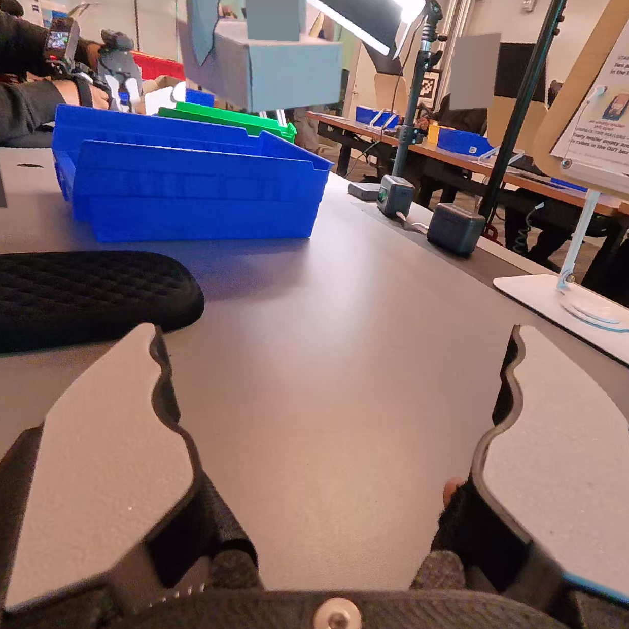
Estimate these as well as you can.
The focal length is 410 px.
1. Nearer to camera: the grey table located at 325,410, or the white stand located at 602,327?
The grey table, I think.
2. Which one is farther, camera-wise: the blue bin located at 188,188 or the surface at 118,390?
The more distant is the blue bin located at 188,188.
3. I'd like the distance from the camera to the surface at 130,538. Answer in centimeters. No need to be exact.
6 centimeters from the camera.
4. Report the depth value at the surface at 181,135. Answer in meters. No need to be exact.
Maybe 0.63 meters.
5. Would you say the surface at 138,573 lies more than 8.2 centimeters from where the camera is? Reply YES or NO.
NO
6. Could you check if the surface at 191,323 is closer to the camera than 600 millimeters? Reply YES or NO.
YES
